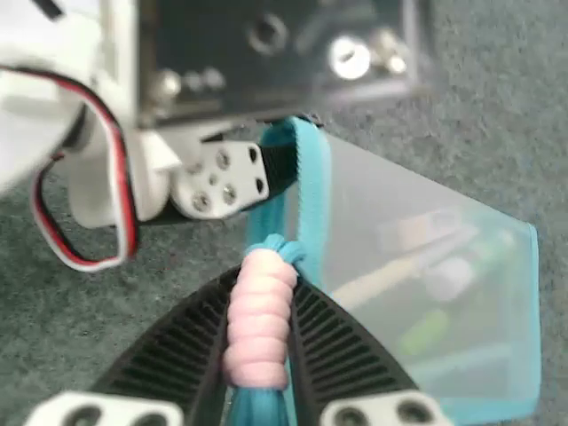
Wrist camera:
Tell me the distance from the viewpoint to the spot at pixel 307,255.

13.2 cm

distance camera the spot at pixel 130,340

22.1 cm

Can you tell how far the spot at pixel 548,39 is from the camera?

35.7 cm

Tell me how far into the scene the spot at pixel 329,278 sits, measured from the camera.

24.1 cm

If I'm looking through this camera, how far away is the spot at pixel 98,115?

9.2 cm

By what amount is the spot at pixel 185,206 deeper than the spot at pixel 331,381?

2.1 cm

